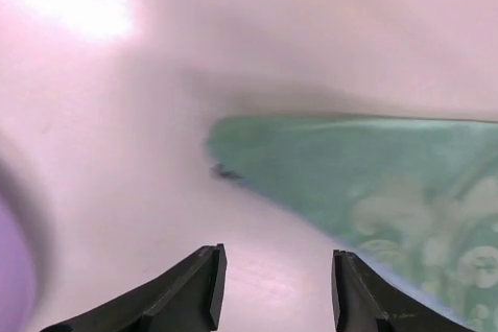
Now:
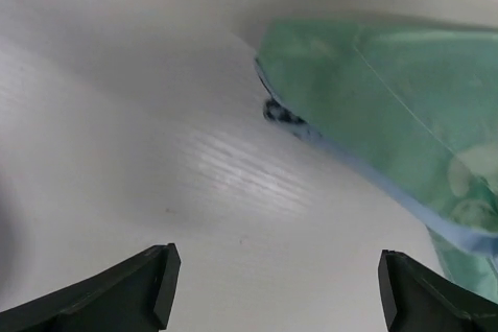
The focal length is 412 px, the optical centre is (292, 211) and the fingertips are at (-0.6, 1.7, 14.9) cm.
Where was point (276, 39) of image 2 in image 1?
[218, 131]
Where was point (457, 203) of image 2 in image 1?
[366, 240]
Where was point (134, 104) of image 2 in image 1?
[127, 172]
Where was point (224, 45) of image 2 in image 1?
[186, 136]
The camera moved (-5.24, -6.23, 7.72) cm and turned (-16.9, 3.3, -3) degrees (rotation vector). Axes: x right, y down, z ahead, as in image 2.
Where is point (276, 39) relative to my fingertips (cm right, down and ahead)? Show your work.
Same point in image 1: (218, 131)
Lens distortion: small
Corrected for the turn = (218, 131) rotated by (16.9, -3.3, 3) degrees = (192, -14)
Parallax in x = 192 - 276 = -84 px
Pixels from centre = 192 - 292 = -100 px
Depth = (focal length * move right - pixels from centre * move ahead) / parallax = (412 * (-5.24) - (-100) * 7.72) / (-84) = (-2158.88 - (-772)) / (-84) = -1386.88 / (-84) = 16.5 cm
Right of the camera = (x - centre x) * depth / focal length = (276 - 292) * 16.5 / 412 = -0.6 cm
Down from the camera = (y - centre y) * depth / focal length = (39 - 211) * 16.5 / 412 = -6.9 cm
From the fingertips = (right, down, depth) - fingertips = (-0.6, -6.9, 16.5) - (-0.6, 1.7, 14.9) = (0.0, -8.6, 1.6) cm
Between the fingers? no
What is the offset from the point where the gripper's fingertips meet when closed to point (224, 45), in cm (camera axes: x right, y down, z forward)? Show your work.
Same point in image 1: (186, 136)
Lens distortion: small
Corrected for the turn = (186, 136) rotated by (16.9, -3.3, 3) degrees = (155, -11)
Parallax in x = 155 - 224 = -69 px
Pixels from centre = 155 - 292 = -137 px
Depth = (focal length * move right - pixels from centre * move ahead) / parallax = (412 * (-5.24) - (-137) * 7.72) / (-69) = (-2158.88 - (-1057.64)) / (-69) = -1101.24 / (-69) = 16.0 cm
Right of the camera = (x - centre x) * depth / focal length = (224 - 292) * 16.0 / 412 = -2.6 cm
Down from the camera = (y - centre y) * depth / focal length = (45 - 211) * 16.0 / 412 = -6.4 cm
From the fingertips = (right, down, depth) - fingertips = (-2.6, -6.4, 16.0) - (-0.6, 1.7, 14.9) = (-2.0, -8.1, 1.1) cm
Between the fingers? no
